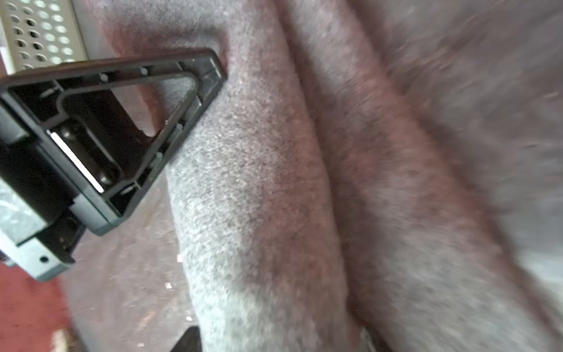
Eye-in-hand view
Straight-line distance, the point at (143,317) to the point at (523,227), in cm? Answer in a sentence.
The segment joining the point at (143,317) and the point at (523,227) has a length of 41.1 cm.
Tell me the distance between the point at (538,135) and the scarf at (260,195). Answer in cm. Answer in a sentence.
The point at (538,135) and the scarf at (260,195) sit about 11.9 cm from each other.
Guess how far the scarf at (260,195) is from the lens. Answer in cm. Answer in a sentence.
Relative to the camera, the scarf at (260,195) sits at a depth of 12.1 cm.
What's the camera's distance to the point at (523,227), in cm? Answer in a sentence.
The point at (523,227) lies at roughly 13.1 cm from the camera.
